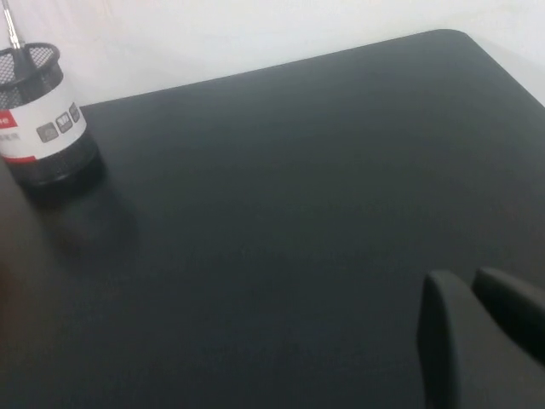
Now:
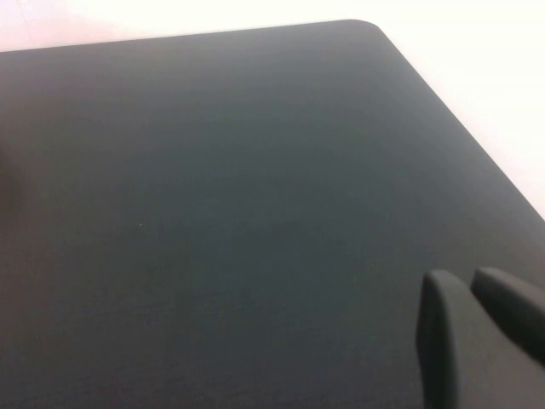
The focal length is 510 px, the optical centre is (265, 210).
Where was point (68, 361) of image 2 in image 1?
[189, 396]
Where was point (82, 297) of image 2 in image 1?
[197, 335]
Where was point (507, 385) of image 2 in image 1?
on the gripper
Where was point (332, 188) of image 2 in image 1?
[430, 217]
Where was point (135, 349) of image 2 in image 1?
[248, 384]
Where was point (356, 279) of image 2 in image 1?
hidden
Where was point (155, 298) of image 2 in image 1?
[263, 334]
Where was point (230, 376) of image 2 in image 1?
out of view
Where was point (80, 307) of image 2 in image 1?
[196, 344]
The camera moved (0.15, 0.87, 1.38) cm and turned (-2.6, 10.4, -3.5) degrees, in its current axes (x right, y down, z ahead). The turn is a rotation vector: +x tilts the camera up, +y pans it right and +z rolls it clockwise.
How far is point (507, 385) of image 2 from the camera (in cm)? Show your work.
In image 1: it moves with the camera, so can't triangulate
Estimated depth ≈ 7.0 cm
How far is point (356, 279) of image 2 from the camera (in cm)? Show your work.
In image 1: hidden, so can't triangulate
Estimated depth ≈ 31.1 cm
